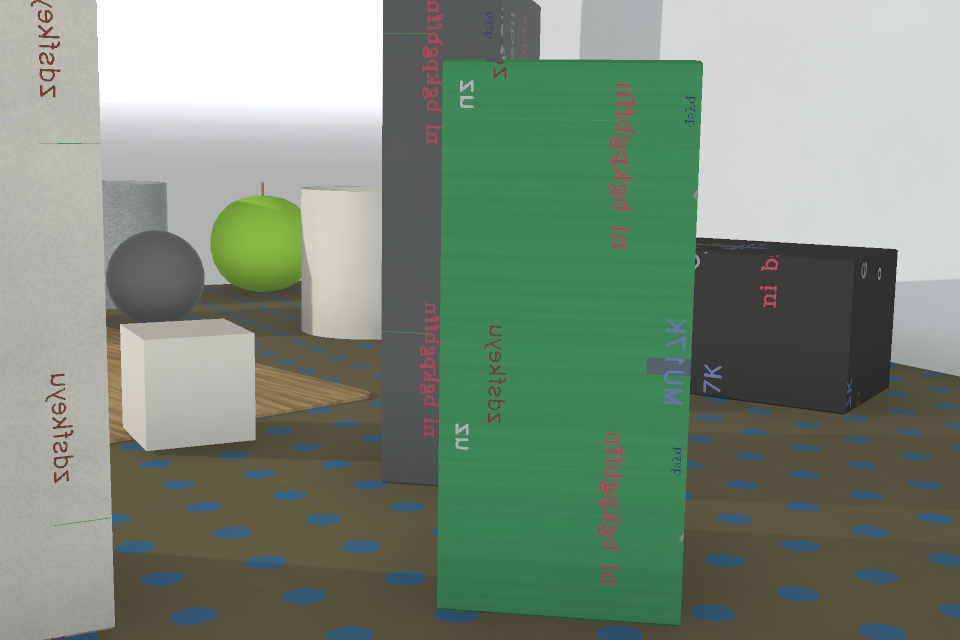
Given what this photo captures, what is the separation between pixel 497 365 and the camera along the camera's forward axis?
12.10 inches

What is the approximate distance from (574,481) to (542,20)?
740 mm

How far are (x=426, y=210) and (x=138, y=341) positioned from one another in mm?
133

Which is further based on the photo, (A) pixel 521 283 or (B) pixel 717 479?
(B) pixel 717 479

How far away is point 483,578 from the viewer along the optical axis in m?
0.316

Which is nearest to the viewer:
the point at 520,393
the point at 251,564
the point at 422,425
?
the point at 520,393

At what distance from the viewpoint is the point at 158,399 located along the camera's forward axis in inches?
18.49

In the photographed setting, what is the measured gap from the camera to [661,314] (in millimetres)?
300

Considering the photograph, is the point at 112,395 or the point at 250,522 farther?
the point at 112,395

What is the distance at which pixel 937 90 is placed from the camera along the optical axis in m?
0.659

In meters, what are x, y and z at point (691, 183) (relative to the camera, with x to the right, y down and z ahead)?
(0.051, -0.033, 0.294)

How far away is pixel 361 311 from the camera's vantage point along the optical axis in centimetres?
74.5

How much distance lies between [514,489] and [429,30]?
0.569ft

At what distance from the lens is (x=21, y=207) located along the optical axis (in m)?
0.279

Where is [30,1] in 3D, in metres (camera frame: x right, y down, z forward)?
(-0.101, -0.071, 0.275)

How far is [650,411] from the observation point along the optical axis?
0.996ft

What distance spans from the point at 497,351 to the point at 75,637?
0.408ft
